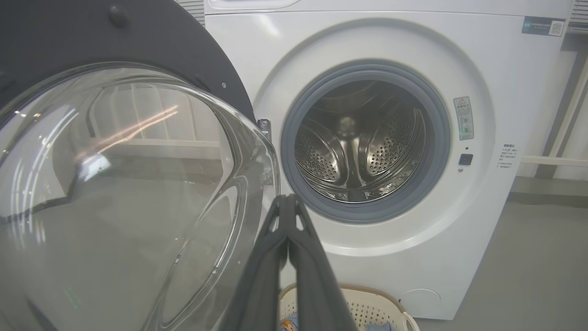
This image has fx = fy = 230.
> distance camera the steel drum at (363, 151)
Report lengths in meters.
0.485 m.
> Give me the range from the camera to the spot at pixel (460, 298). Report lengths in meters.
0.521 m.
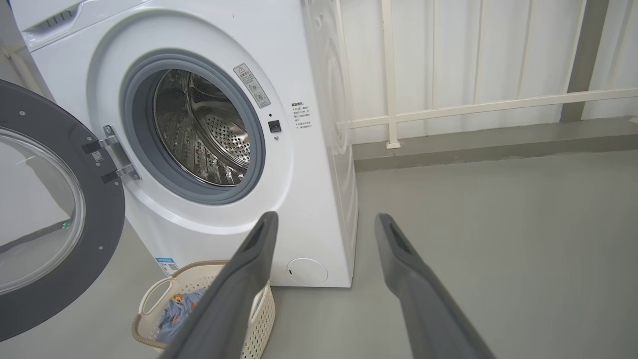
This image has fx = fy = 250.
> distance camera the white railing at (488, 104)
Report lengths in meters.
1.112 m.
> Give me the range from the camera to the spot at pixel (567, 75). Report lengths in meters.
1.011 m.
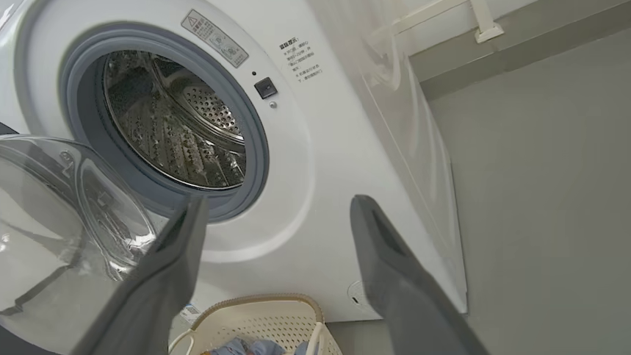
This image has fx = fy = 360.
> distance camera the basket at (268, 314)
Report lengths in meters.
0.664 m.
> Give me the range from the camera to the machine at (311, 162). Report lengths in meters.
0.456 m.
